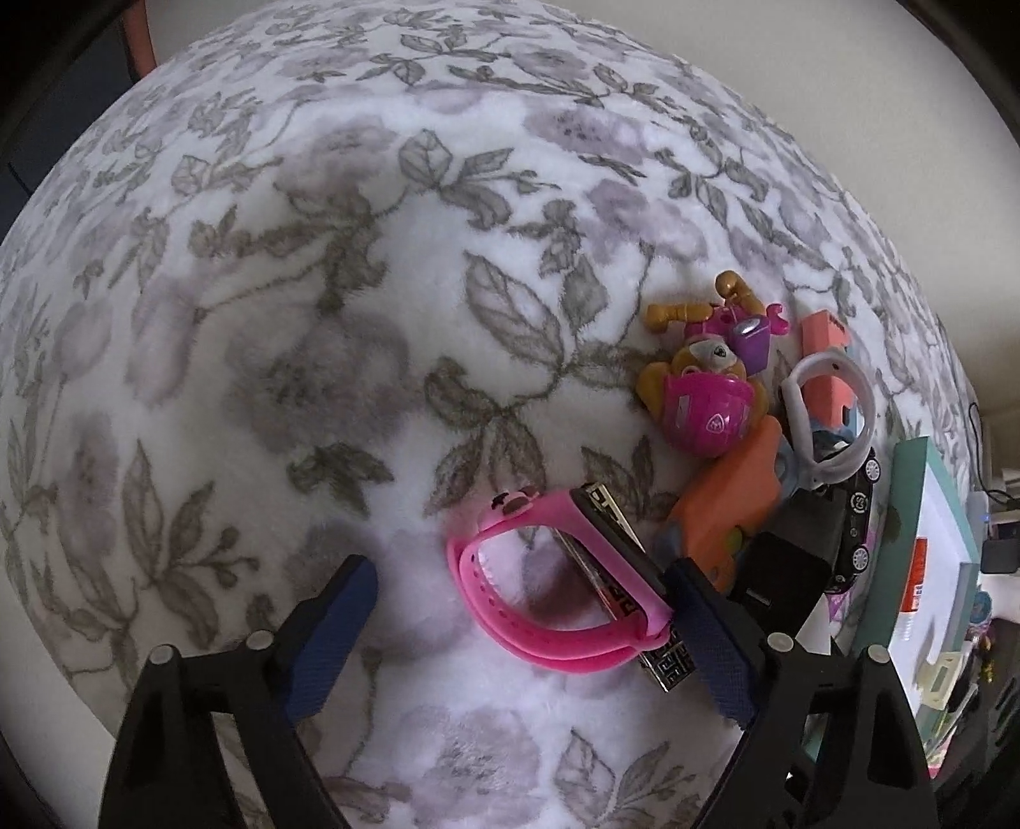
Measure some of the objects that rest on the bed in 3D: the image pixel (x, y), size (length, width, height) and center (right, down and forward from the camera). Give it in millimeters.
- pink dog figurine: [704, 400]; [79, 49, 36]; [73, -24, 131] mm

